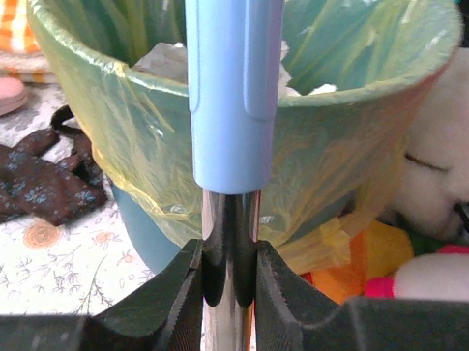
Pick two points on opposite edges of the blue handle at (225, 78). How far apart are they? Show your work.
True size ≈ 2.3 cm
Edge pixels: (189, 78), (278, 78)
Apparent size = 278 - 189 = 89 px
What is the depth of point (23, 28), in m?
0.543
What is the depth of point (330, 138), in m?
0.168
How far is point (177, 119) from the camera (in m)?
0.157
